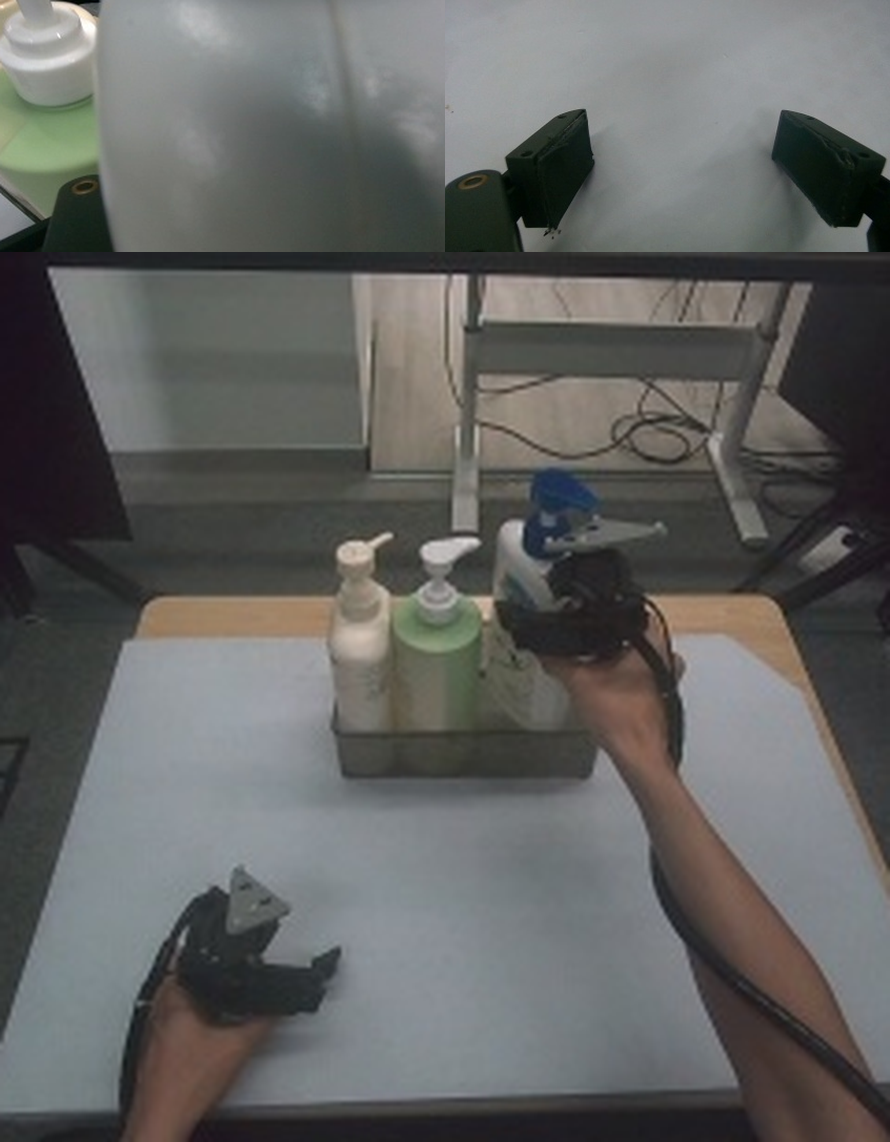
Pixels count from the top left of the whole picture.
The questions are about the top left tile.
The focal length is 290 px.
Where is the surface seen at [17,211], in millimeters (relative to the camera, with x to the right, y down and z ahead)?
(-192, 80, 273)

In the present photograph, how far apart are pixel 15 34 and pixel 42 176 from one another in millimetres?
52

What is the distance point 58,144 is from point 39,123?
0.078 ft

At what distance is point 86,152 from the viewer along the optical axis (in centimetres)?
8.6

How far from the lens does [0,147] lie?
106 millimetres

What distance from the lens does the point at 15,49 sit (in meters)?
0.10

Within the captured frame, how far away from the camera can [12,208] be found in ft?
0.90

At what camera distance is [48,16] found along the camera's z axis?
0.10m

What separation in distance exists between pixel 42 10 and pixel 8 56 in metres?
0.02

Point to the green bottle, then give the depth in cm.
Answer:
[32, 148], 10.6 cm

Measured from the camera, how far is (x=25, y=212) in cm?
20.6

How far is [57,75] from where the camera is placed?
0.344ft

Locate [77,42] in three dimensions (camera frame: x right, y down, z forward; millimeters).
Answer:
(-54, -31, 106)

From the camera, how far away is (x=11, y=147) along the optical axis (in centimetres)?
10.6
